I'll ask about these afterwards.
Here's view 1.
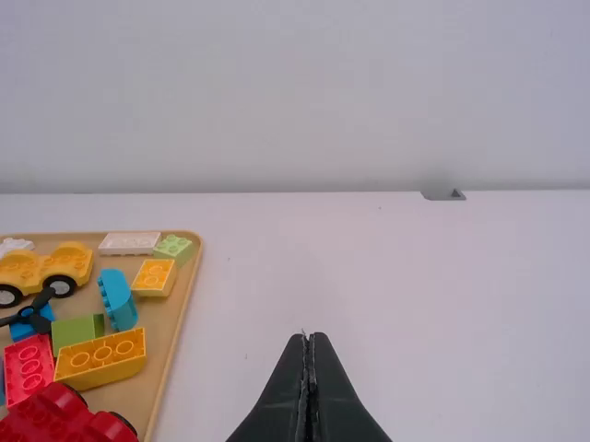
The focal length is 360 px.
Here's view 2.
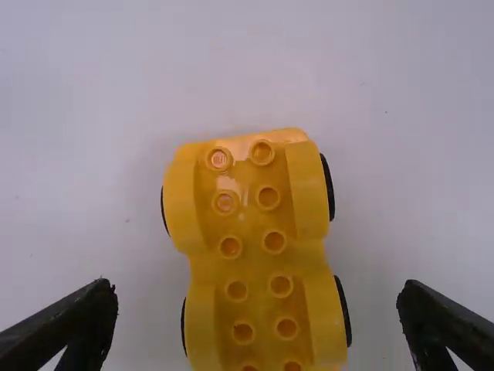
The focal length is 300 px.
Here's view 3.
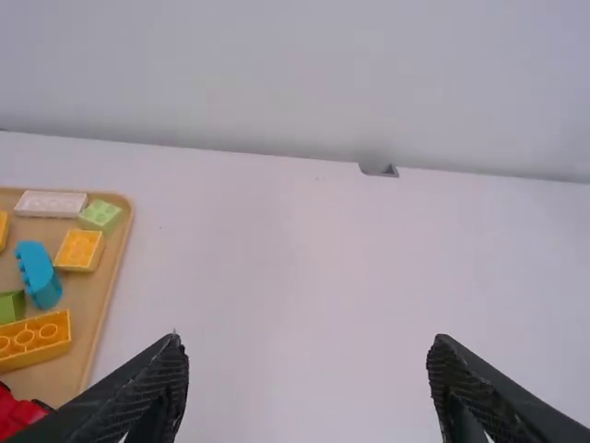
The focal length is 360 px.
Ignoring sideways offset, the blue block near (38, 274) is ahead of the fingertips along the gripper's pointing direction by 8 inches.
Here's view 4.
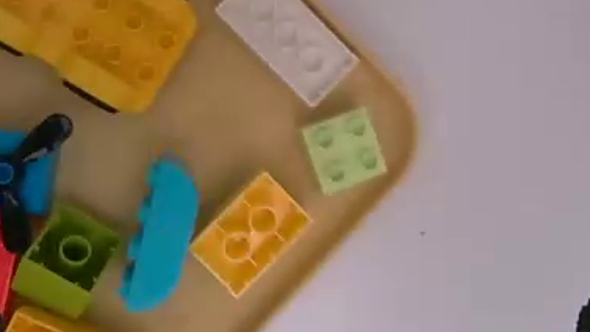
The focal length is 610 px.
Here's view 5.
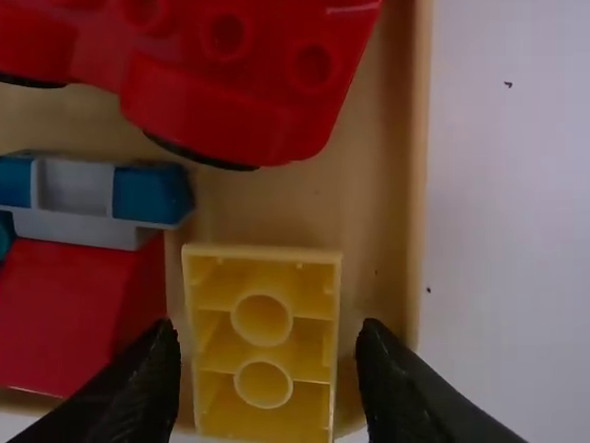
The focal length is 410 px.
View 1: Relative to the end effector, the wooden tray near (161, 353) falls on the left.
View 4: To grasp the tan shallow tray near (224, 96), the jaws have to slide left.
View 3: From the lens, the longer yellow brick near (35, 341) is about 11 inches away.
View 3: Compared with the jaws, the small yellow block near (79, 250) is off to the left.
